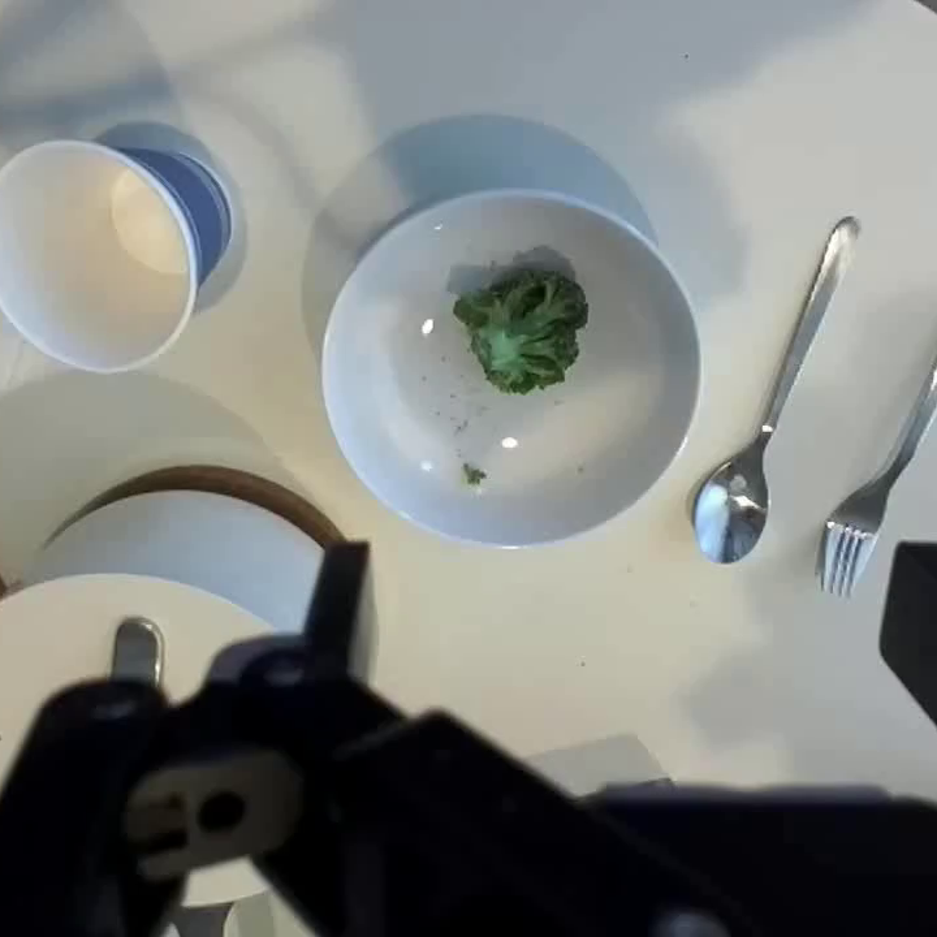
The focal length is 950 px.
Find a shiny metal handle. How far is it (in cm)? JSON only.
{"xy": [836, 258], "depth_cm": 47.8}
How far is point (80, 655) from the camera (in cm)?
43.9
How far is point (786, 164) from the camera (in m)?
0.461
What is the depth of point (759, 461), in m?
0.520
